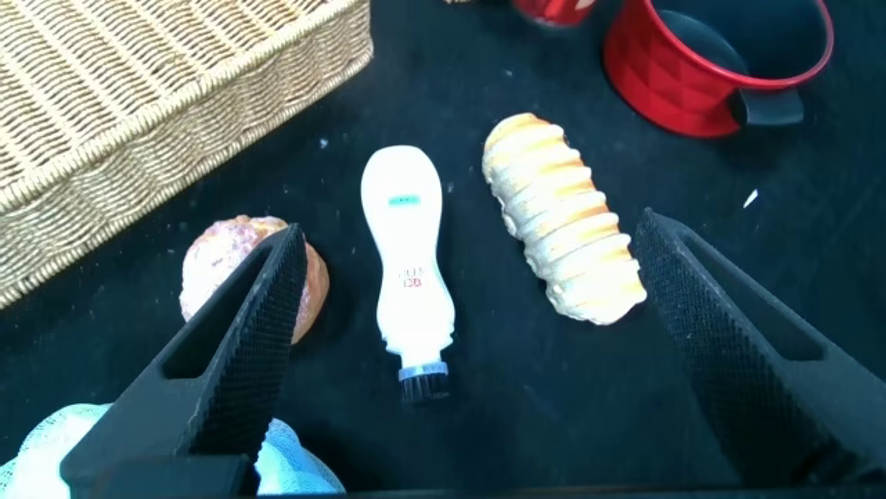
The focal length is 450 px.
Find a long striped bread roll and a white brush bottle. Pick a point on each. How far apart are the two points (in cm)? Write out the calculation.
Long striped bread roll: at (558, 215), depth ≈ 26.8 cm
White brush bottle: at (402, 193), depth ≈ 26.1 cm
Offset across the image ≈ 9.4 cm
Depth offset = 26.8 - 26.1 = 0.7 cm
Distance = sqrt(offset across the image^2 + depth offset^2) = sqrt(9.4^2 + 0.7^2) = 9.4 cm
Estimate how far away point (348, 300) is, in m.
0.268
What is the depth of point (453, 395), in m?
0.255
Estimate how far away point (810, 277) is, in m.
0.317
